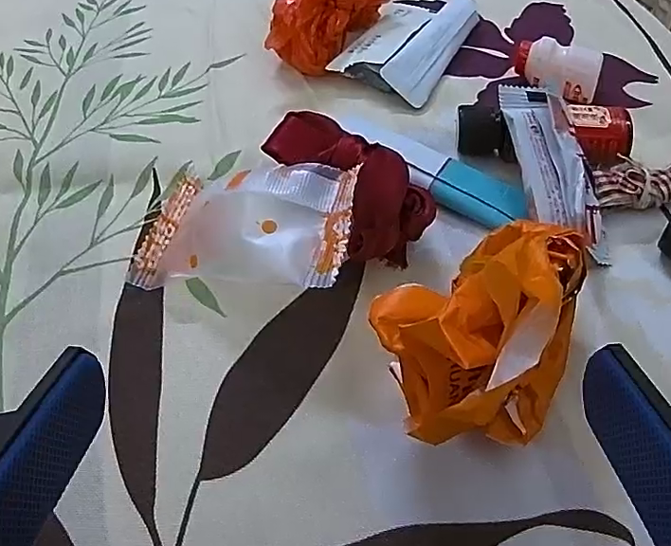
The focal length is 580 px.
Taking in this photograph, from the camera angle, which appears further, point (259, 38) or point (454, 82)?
point (259, 38)

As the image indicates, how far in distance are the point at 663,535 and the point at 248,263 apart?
132mm

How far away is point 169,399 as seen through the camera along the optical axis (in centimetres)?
16.6

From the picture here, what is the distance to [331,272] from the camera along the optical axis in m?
0.17

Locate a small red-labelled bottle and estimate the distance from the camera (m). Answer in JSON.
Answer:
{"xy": [595, 126], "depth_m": 0.205}

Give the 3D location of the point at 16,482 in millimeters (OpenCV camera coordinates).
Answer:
(-50, 35, 79)

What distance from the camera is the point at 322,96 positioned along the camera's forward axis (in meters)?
0.25

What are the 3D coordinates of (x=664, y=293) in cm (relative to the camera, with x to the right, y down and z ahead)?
(11.5, 1.0, 18.2)

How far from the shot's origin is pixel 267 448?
15.7 centimetres

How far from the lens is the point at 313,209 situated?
17.8cm

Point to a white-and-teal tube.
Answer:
(439, 176)

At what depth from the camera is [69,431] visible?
99mm

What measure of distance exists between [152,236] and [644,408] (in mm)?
158

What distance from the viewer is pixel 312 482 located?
0.15 meters

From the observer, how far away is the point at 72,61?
0.28 metres

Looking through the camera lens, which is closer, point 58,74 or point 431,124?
point 431,124

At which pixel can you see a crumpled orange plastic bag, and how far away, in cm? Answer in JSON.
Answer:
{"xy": [479, 326], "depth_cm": 12.8}

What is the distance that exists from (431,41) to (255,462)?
0.657ft

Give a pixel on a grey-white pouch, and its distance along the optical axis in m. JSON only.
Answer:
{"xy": [419, 46], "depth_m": 0.251}

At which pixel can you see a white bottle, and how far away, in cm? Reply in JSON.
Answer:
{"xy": [562, 63], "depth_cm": 23.3}

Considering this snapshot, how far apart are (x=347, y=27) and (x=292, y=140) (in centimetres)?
9.9

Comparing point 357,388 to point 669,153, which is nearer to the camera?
point 357,388
